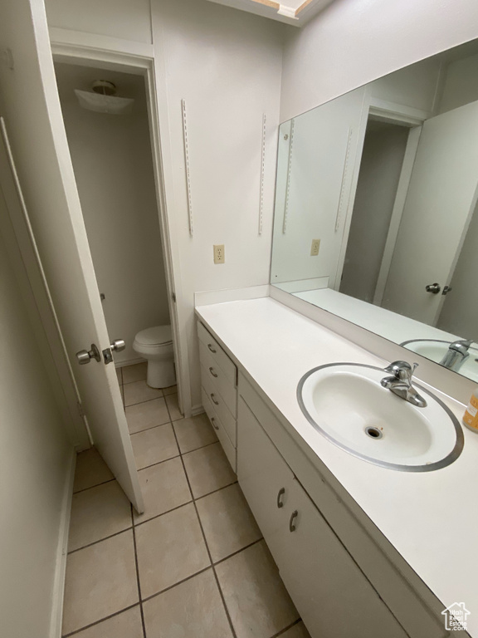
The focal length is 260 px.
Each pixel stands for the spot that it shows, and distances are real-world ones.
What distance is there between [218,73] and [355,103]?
0.69 meters

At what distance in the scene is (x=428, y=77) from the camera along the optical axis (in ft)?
2.72

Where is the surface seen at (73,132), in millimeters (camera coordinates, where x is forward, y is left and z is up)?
(1873, 1203, 1354)

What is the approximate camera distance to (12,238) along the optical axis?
1.12m

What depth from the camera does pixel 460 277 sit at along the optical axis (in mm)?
850

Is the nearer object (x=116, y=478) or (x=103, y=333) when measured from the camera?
(x=103, y=333)

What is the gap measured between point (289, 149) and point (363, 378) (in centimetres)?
132

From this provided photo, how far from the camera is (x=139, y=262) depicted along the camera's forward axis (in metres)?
2.35

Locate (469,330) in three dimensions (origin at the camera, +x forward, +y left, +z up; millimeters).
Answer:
(826, -738, -36)

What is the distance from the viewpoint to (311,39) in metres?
1.20

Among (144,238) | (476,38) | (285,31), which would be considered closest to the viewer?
(476,38)

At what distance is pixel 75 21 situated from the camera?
102cm

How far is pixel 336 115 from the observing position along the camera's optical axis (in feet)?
3.92

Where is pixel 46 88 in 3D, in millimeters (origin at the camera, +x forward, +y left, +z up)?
(617, 460, 551)

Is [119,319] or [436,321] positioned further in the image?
[119,319]

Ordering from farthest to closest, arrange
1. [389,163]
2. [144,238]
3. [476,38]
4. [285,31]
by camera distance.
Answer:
[144,238] > [285,31] > [389,163] > [476,38]

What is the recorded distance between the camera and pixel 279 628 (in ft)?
3.02

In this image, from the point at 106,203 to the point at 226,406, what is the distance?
1880mm

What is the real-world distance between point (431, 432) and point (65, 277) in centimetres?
128

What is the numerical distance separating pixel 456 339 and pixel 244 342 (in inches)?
30.3

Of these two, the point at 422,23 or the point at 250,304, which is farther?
the point at 250,304

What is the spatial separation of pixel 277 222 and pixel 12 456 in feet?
5.39

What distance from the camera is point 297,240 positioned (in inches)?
63.3
